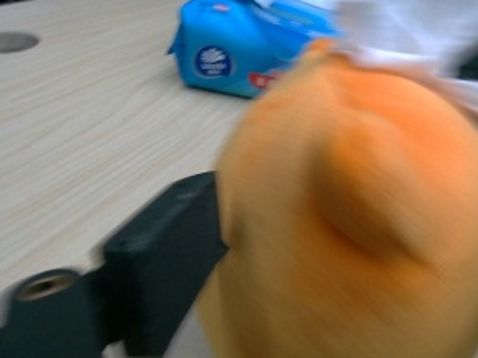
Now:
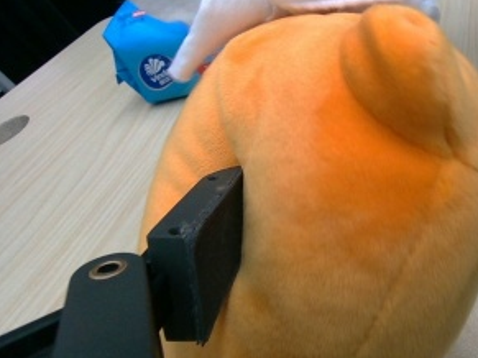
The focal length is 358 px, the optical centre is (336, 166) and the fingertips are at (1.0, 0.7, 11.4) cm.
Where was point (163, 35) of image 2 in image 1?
[237, 36]
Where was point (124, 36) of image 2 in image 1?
[198, 19]
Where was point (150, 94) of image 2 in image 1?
[191, 76]
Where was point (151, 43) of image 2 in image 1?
[222, 37]
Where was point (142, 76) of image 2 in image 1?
[195, 59]
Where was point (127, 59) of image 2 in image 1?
[190, 40]
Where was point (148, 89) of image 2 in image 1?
[192, 72]
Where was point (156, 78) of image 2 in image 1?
[207, 66]
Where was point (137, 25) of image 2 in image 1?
[215, 16]
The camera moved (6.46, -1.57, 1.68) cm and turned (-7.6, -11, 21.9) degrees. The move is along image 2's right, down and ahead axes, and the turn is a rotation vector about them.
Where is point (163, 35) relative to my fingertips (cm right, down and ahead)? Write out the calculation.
Match in image 1: (237, 36)
Lens distortion: small
With the camera's turn undone = (237, 36) rotated by (7.6, 11, -21.9) degrees = (254, 23)
Shift in x = 254 - 163 = 91 px
Pixels from centre = 254 - 336 = -82 px
Depth = (focal length * move right - pixels from centre * move ahead) / shift = (358 * 6.46 - (-82) * 1.68) / 91 = (2312.68 - (-137.76)) / 91 = 2450.44 / 91 = 26.9 cm
Right of the camera ~ -13.2 cm
Down from the camera ~ -9.9 cm
Offset = (right, down, depth) - fingertips = (-13.2, -9.9, 26.9) - (1.0, 0.7, 11.4) = (-14.2, -10.6, 15.5) cm
Between the fingers? no
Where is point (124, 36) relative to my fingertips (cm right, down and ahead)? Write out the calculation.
Match in image 1: (198, 19)
Lens distortion: small
With the camera's turn undone = (198, 19) rotated by (7.6, 11, -21.9) degrees = (214, 24)
Shift in x = 214 - 124 = 90 px
Pixels from centre = 214 - 336 = -122 px
Depth = (focal length * move right - pixels from centre * move ahead) / shift = (358 * 6.46 - (-122) * 1.68) / 90 = (2312.68 - (-204.96)) / 90 = 2517.64 / 90 = 28.0 cm
Right of the camera ~ -16.8 cm
Down from the camera ~ -10.2 cm
Offset = (right, down, depth) - fingertips = (-16.8, -10.2, 28.0) - (1.0, 0.7, 11.4) = (-17.8, -10.9, 16.6) cm
Between the fingers? no
